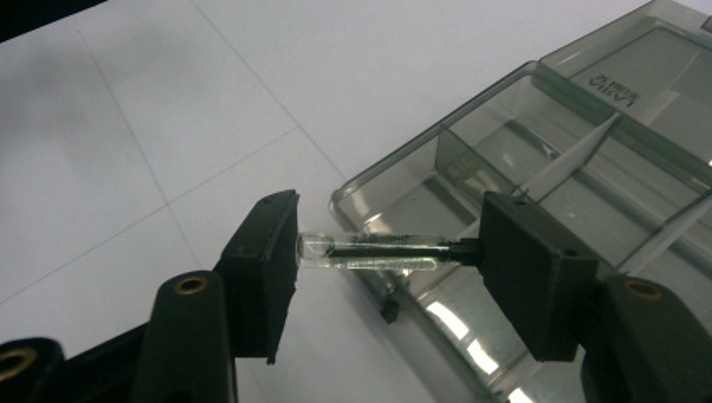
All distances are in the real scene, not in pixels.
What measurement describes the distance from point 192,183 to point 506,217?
0.19 meters

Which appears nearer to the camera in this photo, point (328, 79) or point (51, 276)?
point (51, 276)

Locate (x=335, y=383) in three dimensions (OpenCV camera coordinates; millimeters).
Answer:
(-9, 79, 158)

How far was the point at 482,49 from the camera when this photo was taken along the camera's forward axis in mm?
255

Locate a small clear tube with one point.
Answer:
(370, 251)

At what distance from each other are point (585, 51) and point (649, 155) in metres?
0.09

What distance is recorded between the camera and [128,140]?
0.24 metres

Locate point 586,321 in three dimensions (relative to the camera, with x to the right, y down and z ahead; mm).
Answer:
(41, 21, 64)

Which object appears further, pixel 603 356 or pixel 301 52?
pixel 301 52

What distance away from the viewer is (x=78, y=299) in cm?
19.0

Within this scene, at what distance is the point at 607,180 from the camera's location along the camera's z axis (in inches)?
7.52

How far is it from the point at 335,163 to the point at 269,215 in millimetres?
138

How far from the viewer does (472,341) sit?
16.0cm

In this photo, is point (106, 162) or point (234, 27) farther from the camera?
point (234, 27)

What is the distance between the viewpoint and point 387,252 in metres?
0.09

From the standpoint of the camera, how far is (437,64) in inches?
9.90

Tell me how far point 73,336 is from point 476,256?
0.658 ft

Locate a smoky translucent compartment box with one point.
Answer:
[578, 160]

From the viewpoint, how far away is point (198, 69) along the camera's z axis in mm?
274
